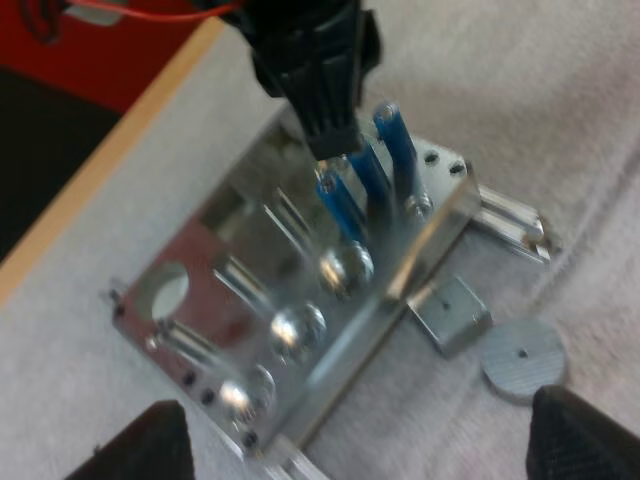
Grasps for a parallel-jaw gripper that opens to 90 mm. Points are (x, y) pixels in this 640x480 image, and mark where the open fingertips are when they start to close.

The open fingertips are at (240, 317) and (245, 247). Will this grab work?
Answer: Yes

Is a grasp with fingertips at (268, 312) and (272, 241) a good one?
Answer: No

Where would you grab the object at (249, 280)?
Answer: [[223, 303], [260, 261]]

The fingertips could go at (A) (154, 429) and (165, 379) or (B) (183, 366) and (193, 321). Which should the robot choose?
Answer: B

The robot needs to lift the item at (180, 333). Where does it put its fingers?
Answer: [[174, 368], [206, 318]]

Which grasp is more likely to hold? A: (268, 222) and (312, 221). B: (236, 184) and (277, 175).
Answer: A

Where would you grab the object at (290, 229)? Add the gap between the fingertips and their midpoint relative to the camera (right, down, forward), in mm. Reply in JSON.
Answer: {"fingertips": [[268, 226], [313, 217]], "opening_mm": 35, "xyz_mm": [-30, -21, 435]}

